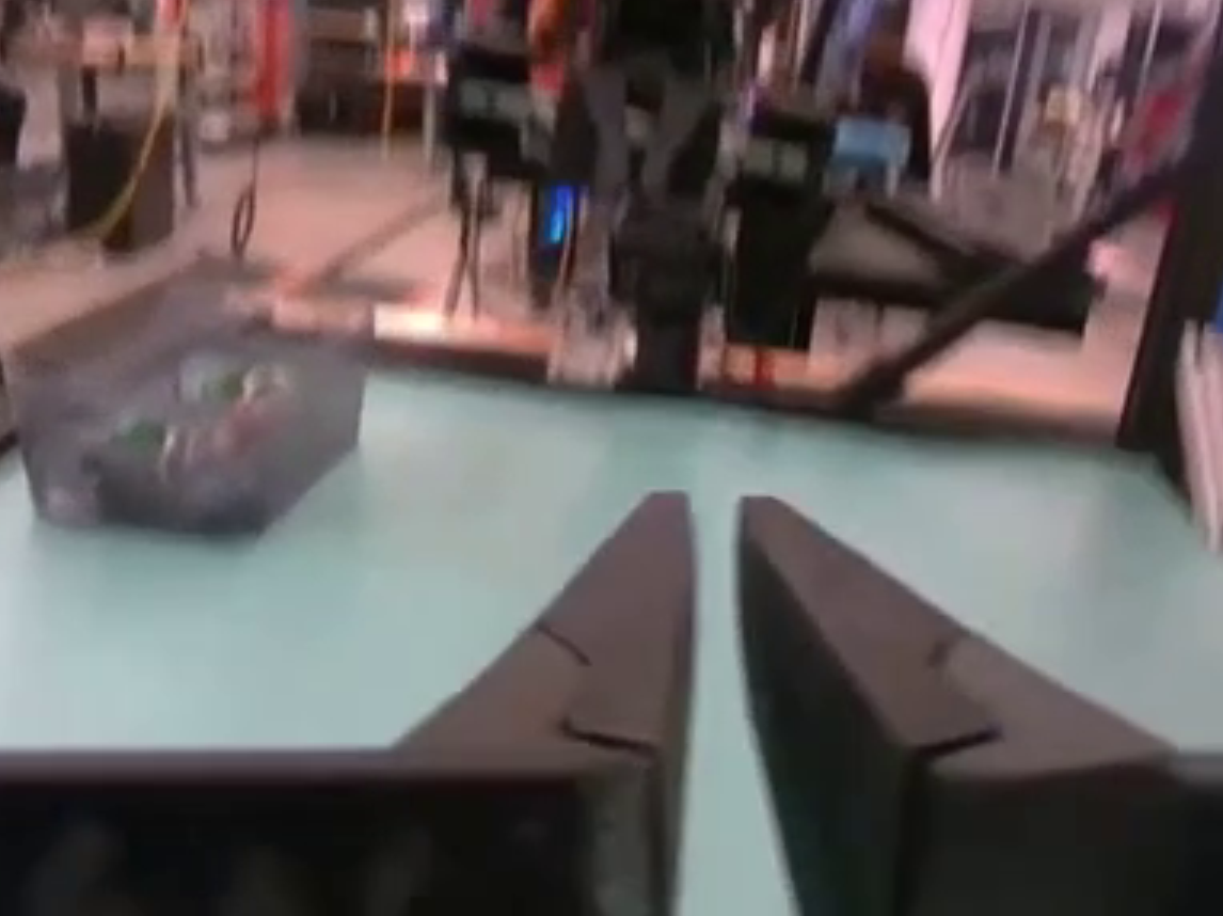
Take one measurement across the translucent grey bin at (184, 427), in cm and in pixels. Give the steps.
Real size ≈ 20.6 cm
Edges: (15, 395), (357, 423)
Size in pixels = √((357 − 15)² + (423 − 395)²) = 343 px
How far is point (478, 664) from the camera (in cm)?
48.0
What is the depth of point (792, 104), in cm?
50.8
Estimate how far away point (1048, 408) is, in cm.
85.6
